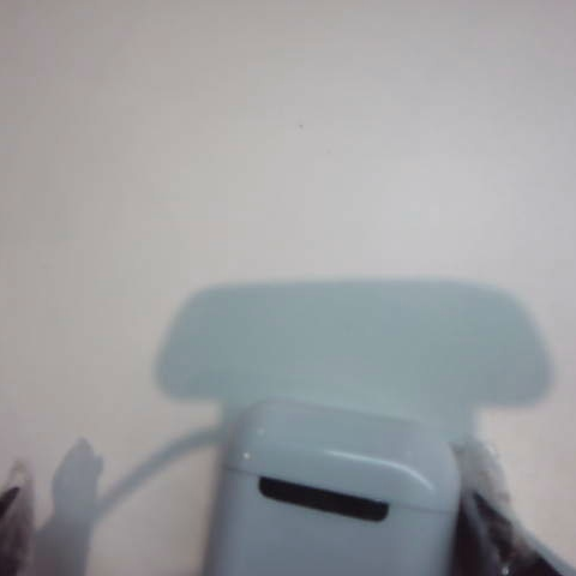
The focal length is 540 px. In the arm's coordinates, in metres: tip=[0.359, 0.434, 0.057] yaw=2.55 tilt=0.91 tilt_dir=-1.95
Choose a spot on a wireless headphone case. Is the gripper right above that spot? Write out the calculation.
Wireless headphone case: at (335, 498)
Where the gripper would land: (241, 498)
Offset right in the picture ≈ 0.017 m
Offset up in the picture ≈ 0.002 m
Picture right, in the arm's axes = (cos(yaw), sin(yaw)) = (cos(2.55), sin(2.55)) = (-0.830, 0.558)
Picture up, in the arm's axes = (-sin(yaw), cos(yaw)) = (-0.558, -0.830)
Move = offset right × picture right + offset up × picture up = 0.017 × (-0.830, 0.558) + 0.002 × (-0.558, -0.830) = (-0.015, 0.008) m
Target = tip + move = (0.359, 0.434) + (-0.015, 0.008) = (0.344, 0.442) m
Length of the move = √((-0.015)² + 0.008²) = 0.017 m
Lined up (within 0.02 m)? 0.017 < 0.02, so yes
